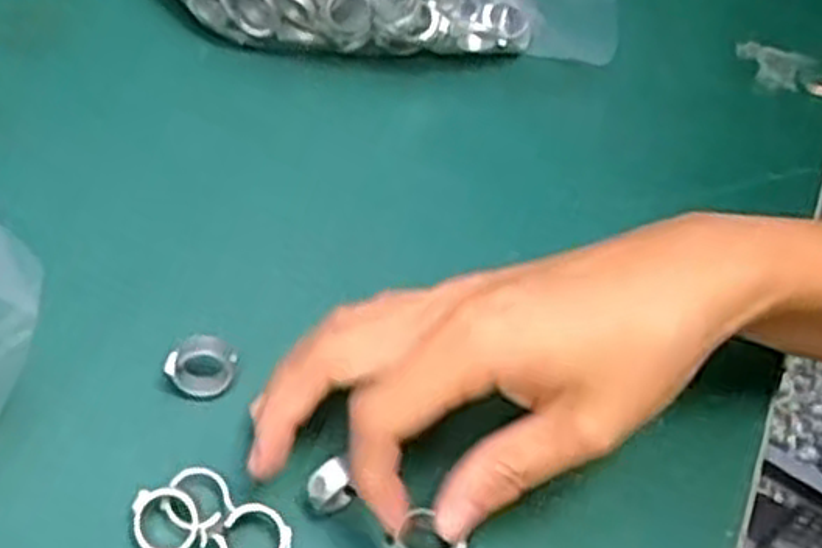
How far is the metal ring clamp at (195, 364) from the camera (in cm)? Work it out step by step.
Edge pixels: (162, 368), (238, 368)
Physical size ≈ 2.7 cm
Size in the image = 238 − 162 = 76 px
Focal length ≈ 1020 px
Distance from the camera = focal length × physical size / size in the image = 1020 × 2.7 / 76 = 36.2 cm
